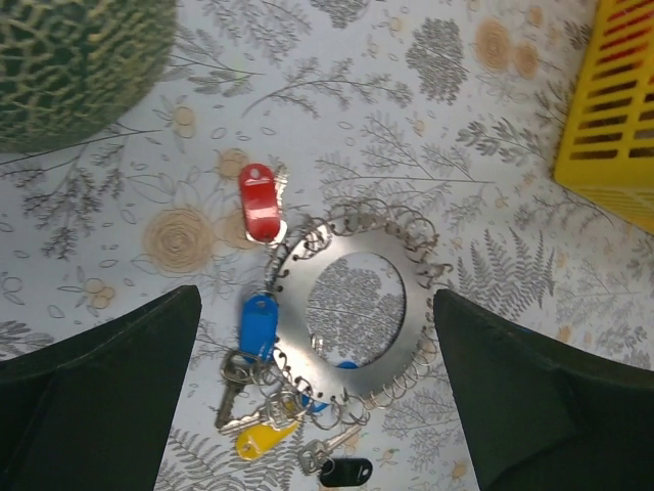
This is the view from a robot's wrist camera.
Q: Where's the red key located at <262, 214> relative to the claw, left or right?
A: left
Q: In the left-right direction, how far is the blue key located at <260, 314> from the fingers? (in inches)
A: left 1.4
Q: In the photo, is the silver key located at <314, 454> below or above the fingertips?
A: below
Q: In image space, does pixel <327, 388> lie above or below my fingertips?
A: below
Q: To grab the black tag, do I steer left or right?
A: right
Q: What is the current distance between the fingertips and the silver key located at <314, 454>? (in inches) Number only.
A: 7.7
